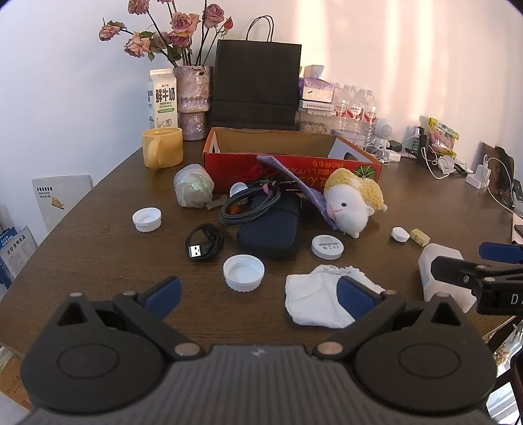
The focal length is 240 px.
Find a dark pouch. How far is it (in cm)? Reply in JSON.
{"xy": [273, 235], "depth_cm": 28.0}
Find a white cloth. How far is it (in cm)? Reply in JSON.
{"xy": [311, 298], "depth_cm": 22.3}
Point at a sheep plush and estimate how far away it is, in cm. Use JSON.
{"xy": [353, 198], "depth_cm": 31.9}
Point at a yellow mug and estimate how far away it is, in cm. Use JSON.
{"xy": [162, 145], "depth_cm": 47.8}
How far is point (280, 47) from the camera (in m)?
0.591
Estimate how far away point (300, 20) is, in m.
0.627
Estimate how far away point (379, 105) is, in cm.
79.5
